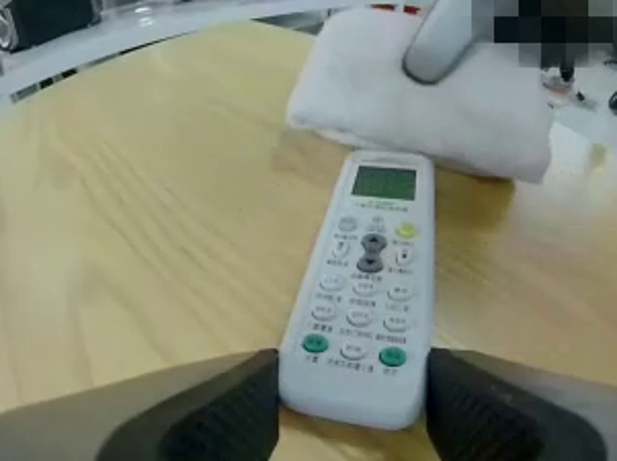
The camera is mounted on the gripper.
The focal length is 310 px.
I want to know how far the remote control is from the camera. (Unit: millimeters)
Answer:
107
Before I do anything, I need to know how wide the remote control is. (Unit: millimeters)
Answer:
46
